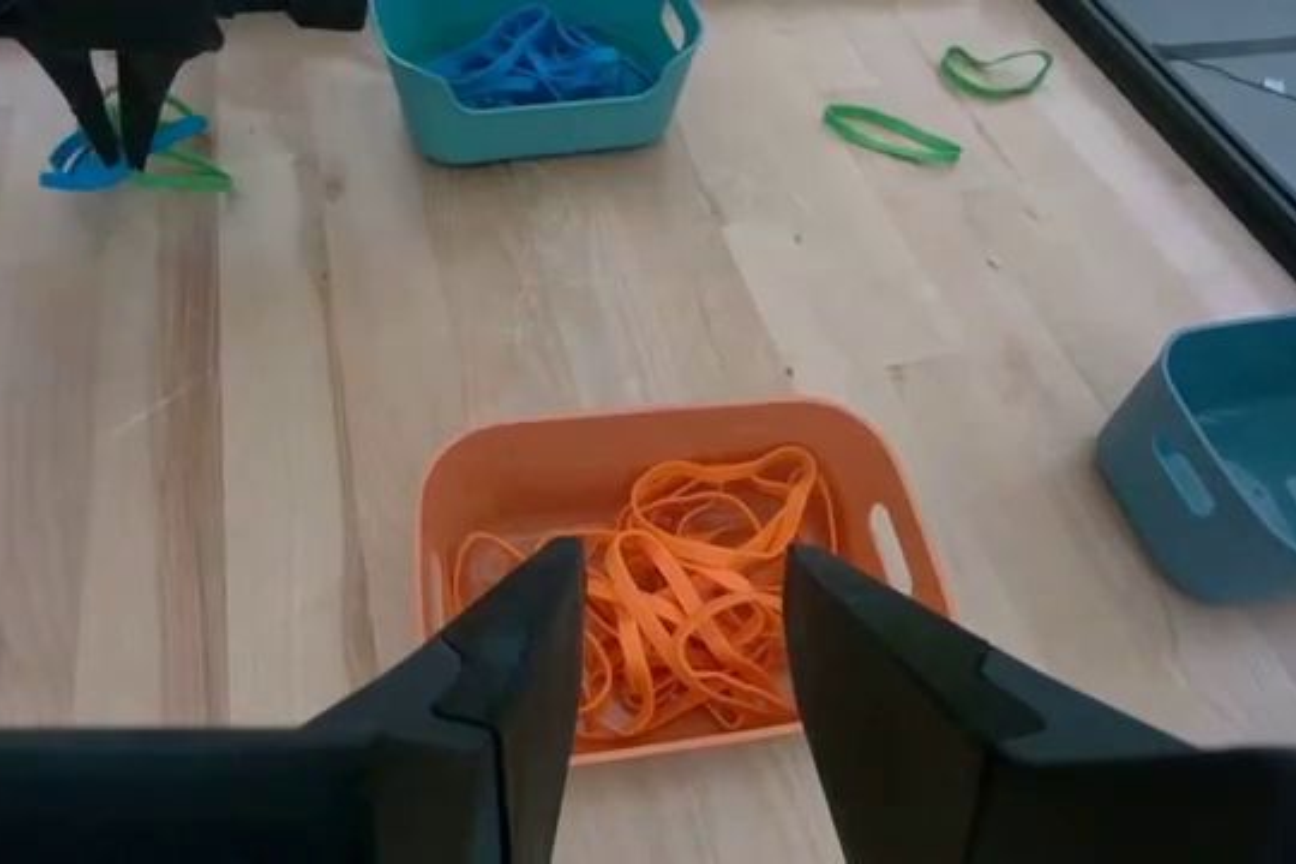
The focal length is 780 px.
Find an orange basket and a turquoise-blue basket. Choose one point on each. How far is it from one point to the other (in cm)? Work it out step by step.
Orange basket: pixel (531, 478), depth ≈ 26.5 cm
Turquoise-blue basket: pixel (1234, 495), depth ≈ 26.5 cm
Offset across the image ≈ 24.2 cm
Depth offset = 26.5 - 26.5 = 0.0 cm
Distance = √(offset across the image² + depth offset²) = √(24.2² + 0.0²) = 24.2 cm
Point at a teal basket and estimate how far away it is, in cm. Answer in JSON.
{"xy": [462, 135], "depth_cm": 36.9}
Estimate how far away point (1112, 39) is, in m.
0.50
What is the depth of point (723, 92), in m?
0.45
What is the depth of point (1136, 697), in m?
0.28
